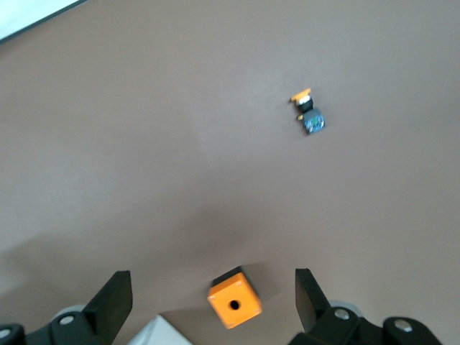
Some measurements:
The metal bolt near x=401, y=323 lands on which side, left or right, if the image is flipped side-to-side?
Left.
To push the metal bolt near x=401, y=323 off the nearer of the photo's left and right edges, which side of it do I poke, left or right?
Left.
